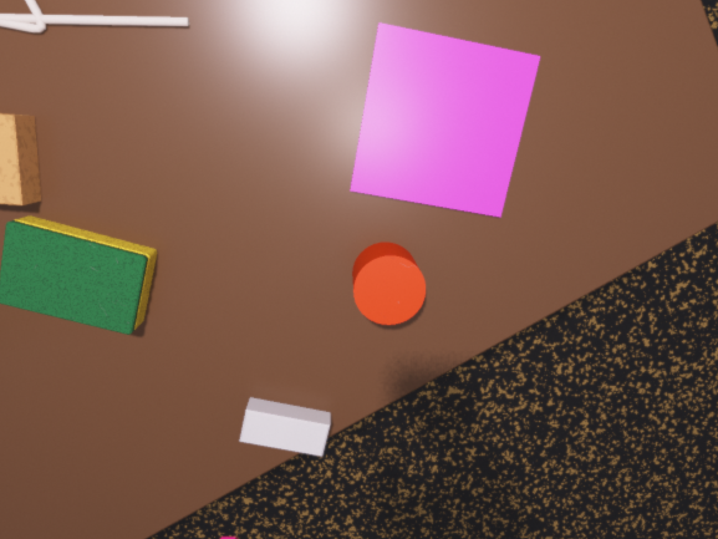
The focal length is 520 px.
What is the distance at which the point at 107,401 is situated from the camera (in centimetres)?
39.9

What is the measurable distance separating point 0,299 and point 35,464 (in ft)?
0.482

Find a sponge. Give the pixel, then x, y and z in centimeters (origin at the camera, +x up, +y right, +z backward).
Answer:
(75, 274), at (-0.3, -18.6, -34.7)

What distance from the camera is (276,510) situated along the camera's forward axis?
51.11 inches

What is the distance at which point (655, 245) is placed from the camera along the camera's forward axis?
381 millimetres

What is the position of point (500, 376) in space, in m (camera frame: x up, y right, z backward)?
(-0.251, 0.333, -1.221)

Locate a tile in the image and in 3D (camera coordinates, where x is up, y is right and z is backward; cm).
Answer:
[442, 120], at (10.0, 5.6, -34.8)

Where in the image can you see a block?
[285, 426]

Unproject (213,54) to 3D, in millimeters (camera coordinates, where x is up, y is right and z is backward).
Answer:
(138, -93, -337)

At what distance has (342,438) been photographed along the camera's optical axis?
1251mm

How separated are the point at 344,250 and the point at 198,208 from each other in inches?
4.12

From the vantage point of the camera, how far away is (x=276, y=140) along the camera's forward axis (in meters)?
0.352

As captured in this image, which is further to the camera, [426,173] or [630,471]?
[630,471]

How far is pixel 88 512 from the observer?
1.393 ft

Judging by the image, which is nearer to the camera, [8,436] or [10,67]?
[10,67]

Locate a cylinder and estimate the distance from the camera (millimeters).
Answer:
(387, 284), 339 millimeters

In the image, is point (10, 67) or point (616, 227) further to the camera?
point (616, 227)

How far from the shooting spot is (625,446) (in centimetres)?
128.5

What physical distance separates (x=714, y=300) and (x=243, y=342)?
1208mm

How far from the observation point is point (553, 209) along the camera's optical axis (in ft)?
1.218

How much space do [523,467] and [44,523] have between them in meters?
1.126
